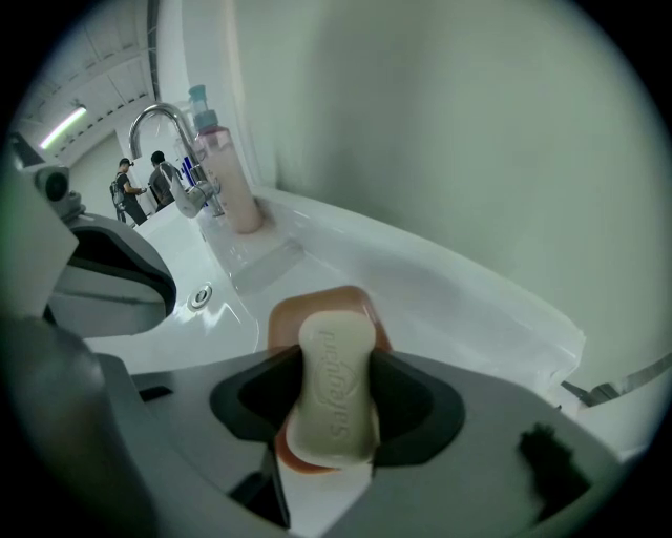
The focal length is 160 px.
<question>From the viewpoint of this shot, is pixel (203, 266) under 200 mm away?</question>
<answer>nope</answer>
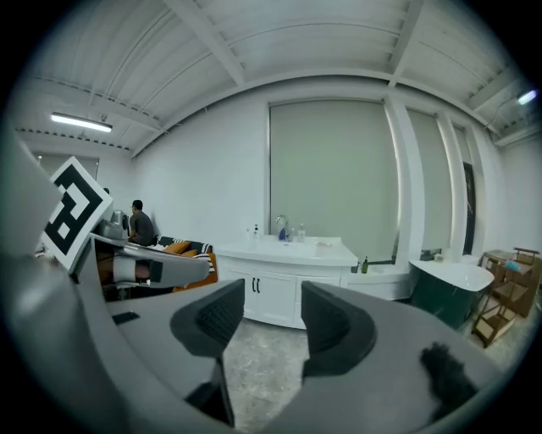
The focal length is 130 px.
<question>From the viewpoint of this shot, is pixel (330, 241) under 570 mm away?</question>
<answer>nope</answer>
